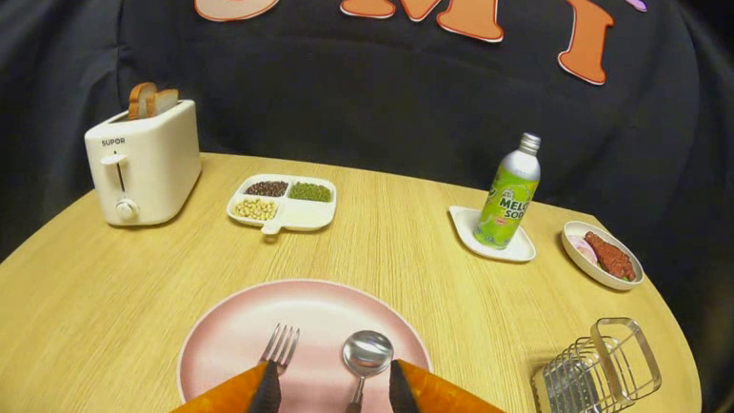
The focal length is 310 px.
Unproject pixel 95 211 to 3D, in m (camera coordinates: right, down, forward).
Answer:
(-0.428, -0.007, 0.358)

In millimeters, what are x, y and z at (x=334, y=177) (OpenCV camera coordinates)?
(-62, -66, 604)

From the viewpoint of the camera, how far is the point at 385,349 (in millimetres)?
237

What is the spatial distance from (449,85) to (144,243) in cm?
68.1

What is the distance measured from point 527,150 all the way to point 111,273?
550 mm

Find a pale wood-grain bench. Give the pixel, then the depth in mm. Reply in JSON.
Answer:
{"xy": [99, 304], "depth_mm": 216}

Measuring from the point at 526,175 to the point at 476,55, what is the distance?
1.347 feet

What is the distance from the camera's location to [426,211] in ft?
1.736

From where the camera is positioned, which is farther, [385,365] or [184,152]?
[184,152]

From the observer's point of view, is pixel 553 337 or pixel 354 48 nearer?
pixel 553 337

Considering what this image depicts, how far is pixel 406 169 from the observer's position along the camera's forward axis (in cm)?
75.8

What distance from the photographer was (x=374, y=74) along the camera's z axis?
2.113ft

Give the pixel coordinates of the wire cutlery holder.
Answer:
[599,372]

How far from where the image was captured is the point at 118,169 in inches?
11.42

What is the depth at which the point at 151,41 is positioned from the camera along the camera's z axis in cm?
58.6

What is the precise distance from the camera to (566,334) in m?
0.298

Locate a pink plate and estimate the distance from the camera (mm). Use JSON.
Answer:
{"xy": [308, 332], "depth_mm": 253}

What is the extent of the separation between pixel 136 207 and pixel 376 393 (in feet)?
1.224

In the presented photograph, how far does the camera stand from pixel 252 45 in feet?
2.011

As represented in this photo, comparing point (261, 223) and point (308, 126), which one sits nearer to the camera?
point (261, 223)
